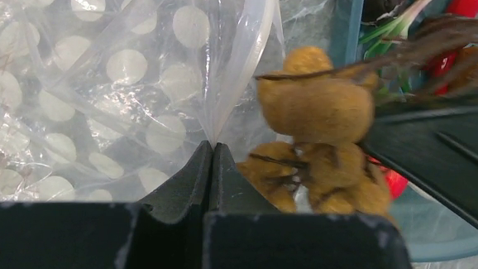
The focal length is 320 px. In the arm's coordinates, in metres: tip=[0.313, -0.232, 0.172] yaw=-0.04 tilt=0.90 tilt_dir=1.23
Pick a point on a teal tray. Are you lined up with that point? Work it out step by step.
Teal tray: pixel (438, 225)
Going straight down, the gripper lands at: (164, 126)
Offset right in the image ≈ 0.360 m
Offset up in the image ≈ -0.137 m
Image right, in the arm's axes = (cos(yaw), sin(yaw)) = (cos(-0.04), sin(-0.04)) = (0.999, -0.040)
Image up, in the arm's axes = (-sin(yaw), cos(yaw)) = (0.040, 0.999)
Move = offset right × image right + offset up × image up = 0.360 × (0.999, -0.040) + (-0.137) × (0.040, 0.999) = (0.354, -0.151) m
Goal = tip + move = (0.313, -0.232) + (0.354, -0.151) = (0.667, -0.383) m
Distance to move = √(0.354² + (-0.151)²) = 0.385 m
Lined up (within 0.02 m)? 0.385 ≥ 0.02, so no
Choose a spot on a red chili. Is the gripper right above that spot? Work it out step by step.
Red chili: pixel (467, 2)
Going straight down, the gripper lands at: (164, 126)
Offset right in the image ≈ 0.338 m
Offset up in the image ≈ 0.140 m
Image right, in the arm's axes = (cos(yaw), sin(yaw)) = (cos(-0.04), sin(-0.04)) = (0.999, -0.040)
Image up, in the arm's axes = (-sin(yaw), cos(yaw)) = (0.040, 0.999)
Move = offset right × image right + offset up × image up = 0.338 × (0.999, -0.040) + 0.140 × (0.040, 0.999) = (0.343, 0.126) m
Goal = tip + move = (0.313, -0.232) + (0.343, 0.126) = (0.656, -0.106) m
Distance to move = √(0.343² + 0.126²) = 0.365 m
Lined up (within 0.02 m)? 0.365 ≥ 0.02, so no
